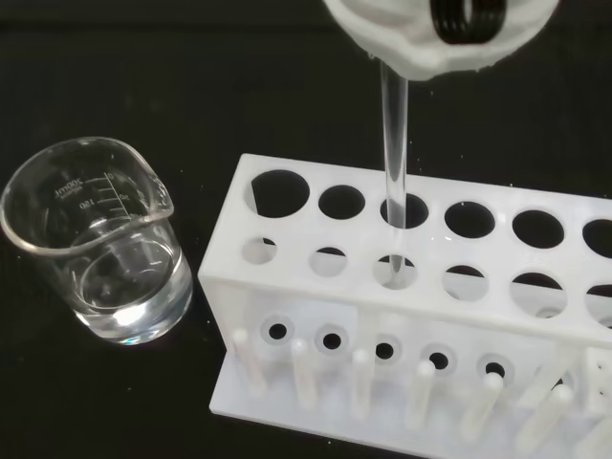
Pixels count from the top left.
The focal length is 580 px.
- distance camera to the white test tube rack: 24.0 cm
